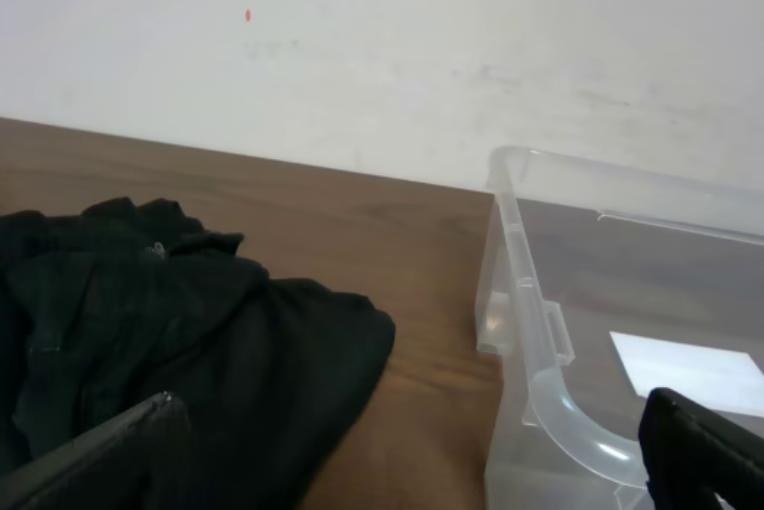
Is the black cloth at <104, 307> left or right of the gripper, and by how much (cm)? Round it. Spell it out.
sixteen centimetres to the left
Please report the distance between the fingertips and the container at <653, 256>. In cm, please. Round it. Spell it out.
thirty-six centimetres
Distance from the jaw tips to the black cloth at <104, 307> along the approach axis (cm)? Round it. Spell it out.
fourteen centimetres
